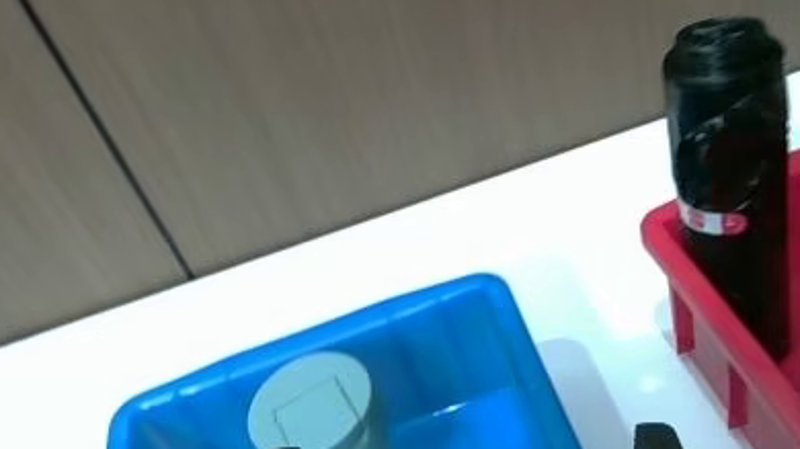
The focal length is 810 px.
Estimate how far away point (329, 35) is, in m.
0.454
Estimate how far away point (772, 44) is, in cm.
28.1
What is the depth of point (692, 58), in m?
0.280
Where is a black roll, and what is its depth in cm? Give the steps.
Position in the image: (727, 101)
Edge pixels: (677, 194), (785, 185)
Size in pixels = √((785 − 677)² + (194 − 185)²) = 108 px
Physical size ≈ 3.9 cm
Depth = focal length × physical size ÷ size in pixels = 810 × 3.9 ÷ 108 = 29.2 cm
